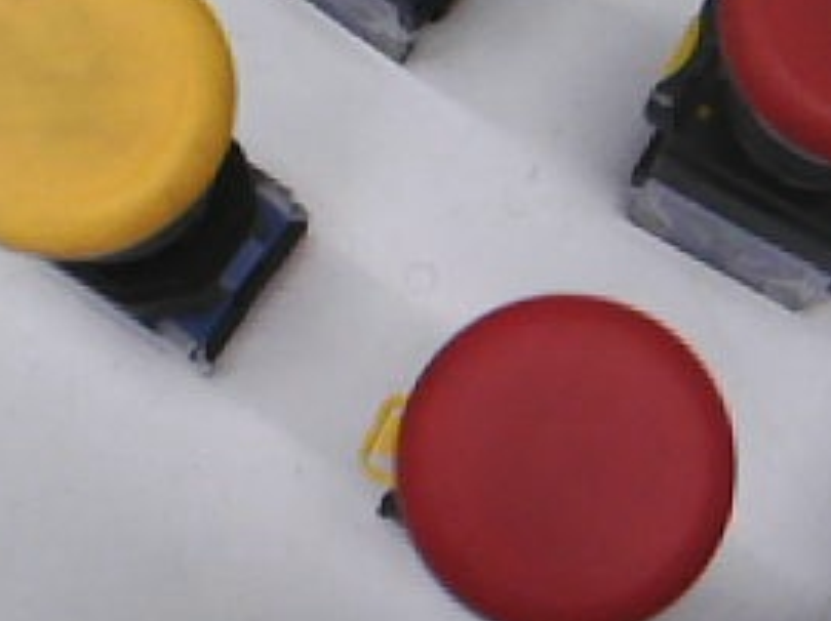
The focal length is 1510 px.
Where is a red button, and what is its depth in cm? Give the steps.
Position in the image: (567, 447)
Endpoints: (447, 346), (686, 585)
Apparent size = √((686 − 447)² + (585 − 346)²) = 338 px
Actual size ≈ 3.8 cm
Depth = focal length × actual size / apparent size = 1510 × 3.8 / 338 = 17.0 cm
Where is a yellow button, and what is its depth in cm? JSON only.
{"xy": [69, 90], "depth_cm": 17.5}
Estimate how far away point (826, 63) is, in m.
0.179
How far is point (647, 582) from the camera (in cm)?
16.6
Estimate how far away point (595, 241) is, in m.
0.252
